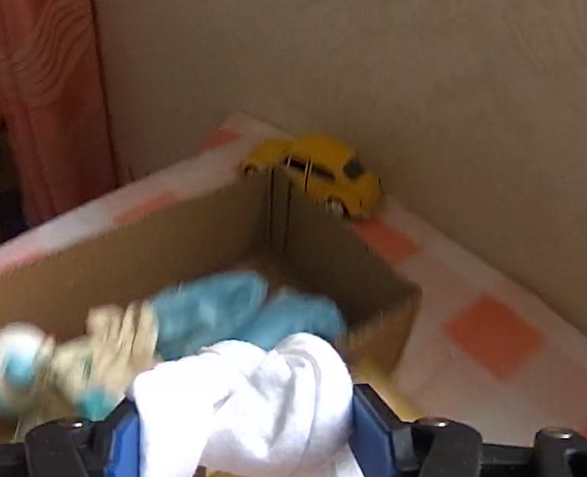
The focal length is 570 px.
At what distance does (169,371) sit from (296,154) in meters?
0.317

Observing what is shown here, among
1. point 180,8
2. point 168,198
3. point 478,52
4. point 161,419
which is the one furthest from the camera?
point 180,8

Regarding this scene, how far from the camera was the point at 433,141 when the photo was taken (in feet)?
1.322

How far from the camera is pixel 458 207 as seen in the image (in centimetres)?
40.8

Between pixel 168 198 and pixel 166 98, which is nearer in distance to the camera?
pixel 168 198

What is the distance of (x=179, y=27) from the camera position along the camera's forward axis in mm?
604

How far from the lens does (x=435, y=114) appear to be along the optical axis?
391mm

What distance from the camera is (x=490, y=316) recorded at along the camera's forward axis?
14.08 inches

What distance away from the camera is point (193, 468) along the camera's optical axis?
0.122 metres

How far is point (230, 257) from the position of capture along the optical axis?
0.371 m

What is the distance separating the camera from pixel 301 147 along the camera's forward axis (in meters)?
0.435

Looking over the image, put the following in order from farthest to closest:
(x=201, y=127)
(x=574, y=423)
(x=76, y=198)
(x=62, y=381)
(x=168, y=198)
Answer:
(x=76, y=198)
(x=201, y=127)
(x=168, y=198)
(x=574, y=423)
(x=62, y=381)

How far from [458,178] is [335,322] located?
0.163m

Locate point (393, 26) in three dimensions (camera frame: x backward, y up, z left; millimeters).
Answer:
(-386, 152, -73)

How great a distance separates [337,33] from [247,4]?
0.380 feet

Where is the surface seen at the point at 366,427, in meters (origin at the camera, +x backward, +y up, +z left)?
(-0.120, -0.041, -0.016)

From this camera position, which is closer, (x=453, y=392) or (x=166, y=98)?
(x=453, y=392)

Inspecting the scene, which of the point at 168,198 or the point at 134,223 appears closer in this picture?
the point at 134,223

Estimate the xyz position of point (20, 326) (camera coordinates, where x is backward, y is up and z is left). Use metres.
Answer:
(-0.293, -0.049, 0.154)

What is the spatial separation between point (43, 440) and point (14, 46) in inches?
28.96

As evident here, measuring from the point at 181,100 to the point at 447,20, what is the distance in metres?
0.395

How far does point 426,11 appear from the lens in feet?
1.179

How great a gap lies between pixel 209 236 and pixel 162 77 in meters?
0.401
